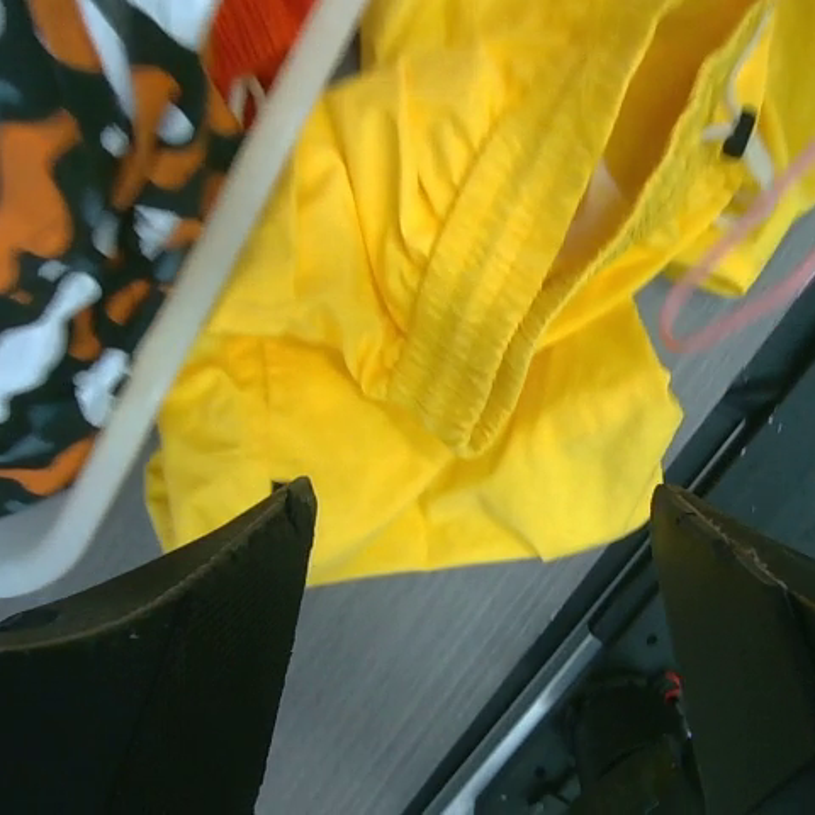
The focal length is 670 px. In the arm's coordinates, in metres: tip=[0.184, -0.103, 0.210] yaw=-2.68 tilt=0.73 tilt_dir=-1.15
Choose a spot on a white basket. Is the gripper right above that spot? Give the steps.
White basket: at (14, 556)
Spot straight below the gripper: (482, 411)
Gap right in the image: about -0.172 m
Gap up in the image: about -0.046 m
Image right, in the arm's axes = (cos(yaw), sin(yaw)) = (cos(-2.68), sin(-2.68)) = (-0.895, -0.445)
Image up, in the arm's axes = (-sin(yaw), cos(yaw)) = (0.445, -0.895)
Move = gap right * image right + gap up * image up = -0.172 * (-0.895, -0.445) + (-0.046) * (0.445, -0.895) = (0.133, 0.118) m
New position = tip + move = (0.184, -0.103) + (0.133, 0.118) = (0.317, 0.015) m
Distance to move = sqrt(0.133^2 + 0.118^2) = 0.178 m
Lined up (within 0.02 m)? 0.178 >= 0.02, so no
